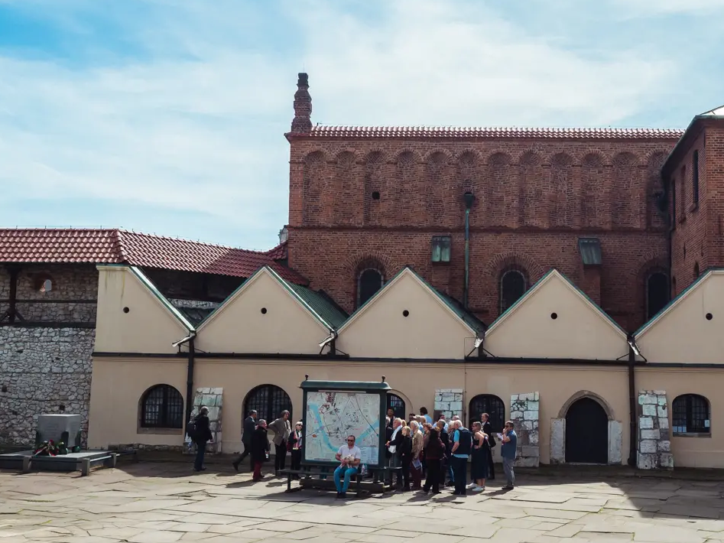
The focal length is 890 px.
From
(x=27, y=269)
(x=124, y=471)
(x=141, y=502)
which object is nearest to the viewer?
(x=141, y=502)

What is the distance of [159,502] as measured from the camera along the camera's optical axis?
17054 mm

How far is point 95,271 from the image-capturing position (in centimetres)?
2772

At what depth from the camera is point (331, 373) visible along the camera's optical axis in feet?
83.2

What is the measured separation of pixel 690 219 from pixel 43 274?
19.8m

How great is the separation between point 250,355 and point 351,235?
812 cm

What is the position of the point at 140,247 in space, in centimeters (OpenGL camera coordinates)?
(-687, 75, -2833)

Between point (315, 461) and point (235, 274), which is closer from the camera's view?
point (315, 461)

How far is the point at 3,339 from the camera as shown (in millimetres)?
27500

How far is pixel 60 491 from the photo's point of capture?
60.8ft

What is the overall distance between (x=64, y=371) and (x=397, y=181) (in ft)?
42.8

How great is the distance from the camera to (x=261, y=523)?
14.7 meters

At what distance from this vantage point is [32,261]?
2703 cm

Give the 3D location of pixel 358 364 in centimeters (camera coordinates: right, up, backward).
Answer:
(-8, -262, -2527)

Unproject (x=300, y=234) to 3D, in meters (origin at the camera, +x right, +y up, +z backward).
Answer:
(-2.23, 1.35, -32.61)

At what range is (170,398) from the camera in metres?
26.2

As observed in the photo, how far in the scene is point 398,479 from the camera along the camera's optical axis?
762 inches

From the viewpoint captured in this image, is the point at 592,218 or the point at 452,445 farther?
the point at 592,218

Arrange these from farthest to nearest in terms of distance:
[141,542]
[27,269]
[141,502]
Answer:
1. [27,269]
2. [141,502]
3. [141,542]

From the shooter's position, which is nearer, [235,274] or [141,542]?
[141,542]

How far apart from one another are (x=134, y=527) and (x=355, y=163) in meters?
20.4

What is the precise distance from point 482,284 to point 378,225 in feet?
14.2

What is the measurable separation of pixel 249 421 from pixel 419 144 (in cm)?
1439
